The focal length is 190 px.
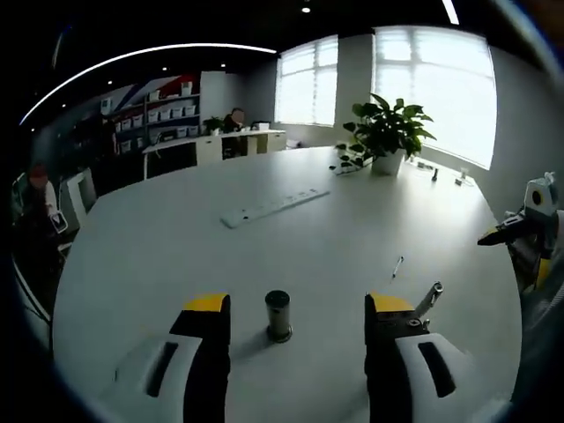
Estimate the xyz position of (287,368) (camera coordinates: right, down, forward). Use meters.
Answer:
(-0.006, 0.143, 0.130)

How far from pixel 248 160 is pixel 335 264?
2.327 feet

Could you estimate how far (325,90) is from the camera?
2.742 meters

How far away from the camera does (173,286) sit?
20.1 cm

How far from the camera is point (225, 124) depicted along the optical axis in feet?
10.113

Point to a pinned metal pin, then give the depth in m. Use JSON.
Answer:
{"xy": [429, 298], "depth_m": 0.139}

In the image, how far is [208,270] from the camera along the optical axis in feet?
0.778

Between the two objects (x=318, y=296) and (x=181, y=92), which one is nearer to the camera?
(x=318, y=296)

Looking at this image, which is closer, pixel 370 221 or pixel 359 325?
pixel 359 325

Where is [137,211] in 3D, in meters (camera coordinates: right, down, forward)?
(-0.426, -0.011, 0.375)

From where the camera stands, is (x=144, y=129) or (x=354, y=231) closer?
(x=354, y=231)

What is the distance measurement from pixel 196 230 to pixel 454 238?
1.852 ft

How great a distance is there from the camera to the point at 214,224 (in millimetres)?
345

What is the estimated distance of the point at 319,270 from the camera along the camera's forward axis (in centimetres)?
25.3

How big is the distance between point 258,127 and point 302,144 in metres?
0.963

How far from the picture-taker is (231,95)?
4.342 m

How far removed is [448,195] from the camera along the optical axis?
1.957 ft

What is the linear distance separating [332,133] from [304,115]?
2.741ft
